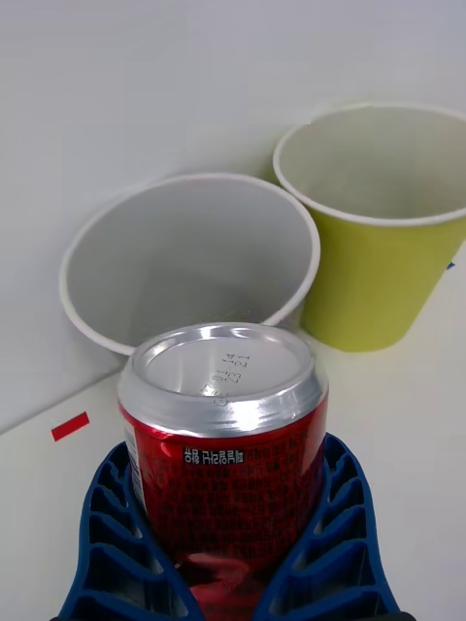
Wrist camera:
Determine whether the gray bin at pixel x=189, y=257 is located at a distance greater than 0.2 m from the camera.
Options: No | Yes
Yes
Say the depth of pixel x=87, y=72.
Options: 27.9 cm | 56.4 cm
27.9 cm
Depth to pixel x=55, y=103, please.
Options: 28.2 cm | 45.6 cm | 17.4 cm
28.2 cm
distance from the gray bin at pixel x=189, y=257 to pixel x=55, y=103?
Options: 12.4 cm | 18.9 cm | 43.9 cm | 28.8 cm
18.9 cm
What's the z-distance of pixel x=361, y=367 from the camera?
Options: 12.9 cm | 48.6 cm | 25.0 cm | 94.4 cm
48.6 cm
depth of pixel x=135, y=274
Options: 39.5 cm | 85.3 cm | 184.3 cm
39.5 cm
